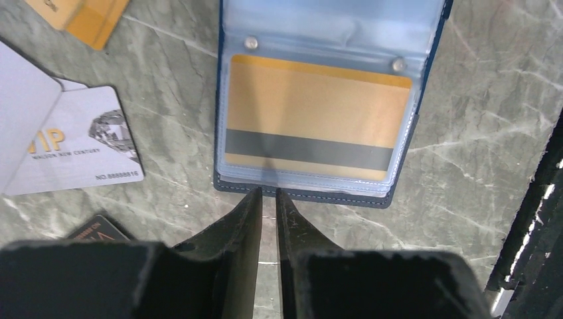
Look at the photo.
(1) To stop the silver-white card seen at [81, 155] from being pushed sideways into the tucked gold card seen at [315, 114], which side of the silver-white card seen at [81, 155] should a stopper go on, right or left, as the camera sees it?
Solution: right
(2) To centre the silver-white card seen at [81, 155] in a zoomed-in view, which direction should the image itself be dragged, right or left?
Solution: right
(3) Suppose the black card seen at [98, 230] gets bumped leftward in the photo. Does that move it toward the centre?
Solution: no
(4) Taking error as where the robot ended minus where it should be, in image x increasing rightward: if it should be at the tucked gold card seen at [315, 114] but ended at the orange-gold card seen at [90, 26], is the error negative or positive?
Solution: negative
